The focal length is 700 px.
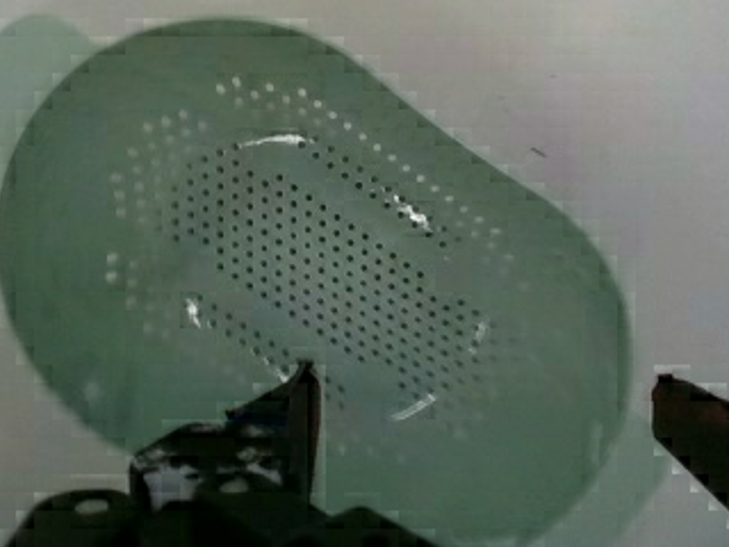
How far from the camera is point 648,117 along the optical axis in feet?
1.019

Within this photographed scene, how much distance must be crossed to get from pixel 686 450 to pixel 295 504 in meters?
0.099

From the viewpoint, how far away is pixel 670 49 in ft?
1.014

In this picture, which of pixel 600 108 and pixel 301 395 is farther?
pixel 600 108

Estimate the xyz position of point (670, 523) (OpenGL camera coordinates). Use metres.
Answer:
(0.137, -0.111, -0.320)

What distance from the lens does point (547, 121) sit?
311 mm

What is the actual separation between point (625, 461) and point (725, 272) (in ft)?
0.309

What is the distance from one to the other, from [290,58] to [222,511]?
23.5cm

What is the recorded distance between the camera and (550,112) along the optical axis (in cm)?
31.1

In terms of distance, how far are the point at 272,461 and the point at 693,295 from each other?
25.7cm

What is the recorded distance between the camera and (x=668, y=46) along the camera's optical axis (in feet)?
1.014

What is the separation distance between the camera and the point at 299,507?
0.322ft

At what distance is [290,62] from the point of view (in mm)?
296

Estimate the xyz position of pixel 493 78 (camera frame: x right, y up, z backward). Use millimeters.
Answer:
(56, 85, -310)

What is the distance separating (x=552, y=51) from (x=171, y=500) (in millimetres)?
266

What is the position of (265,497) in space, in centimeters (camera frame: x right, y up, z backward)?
(-1.4, -3.2, -10.0)

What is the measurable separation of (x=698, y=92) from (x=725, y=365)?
4.72 inches

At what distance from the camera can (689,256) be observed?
31.3 cm

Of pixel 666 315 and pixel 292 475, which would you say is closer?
pixel 292 475

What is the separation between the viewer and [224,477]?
0.105 m
